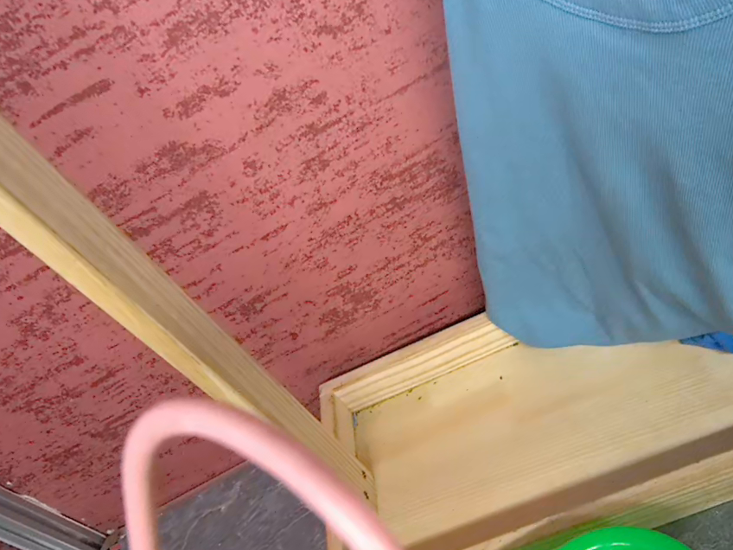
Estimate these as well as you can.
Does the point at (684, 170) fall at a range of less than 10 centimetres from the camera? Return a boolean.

False

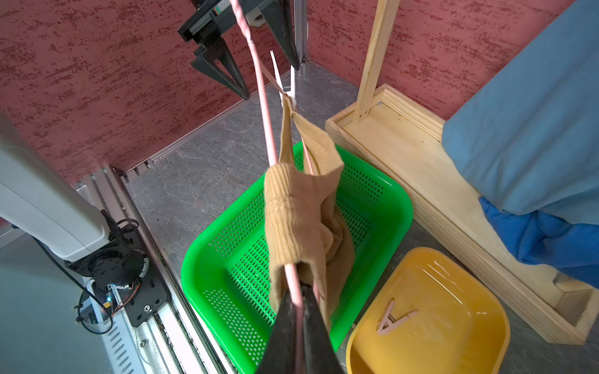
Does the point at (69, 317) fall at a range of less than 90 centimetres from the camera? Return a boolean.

True

